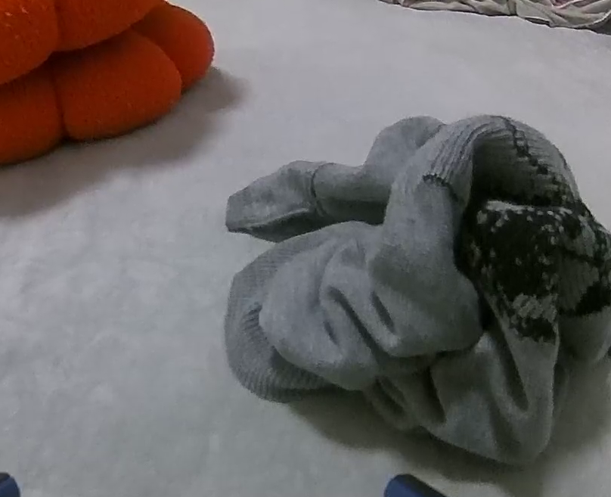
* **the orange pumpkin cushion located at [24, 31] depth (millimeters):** 361
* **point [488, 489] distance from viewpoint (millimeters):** 221
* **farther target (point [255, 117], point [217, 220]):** point [255, 117]
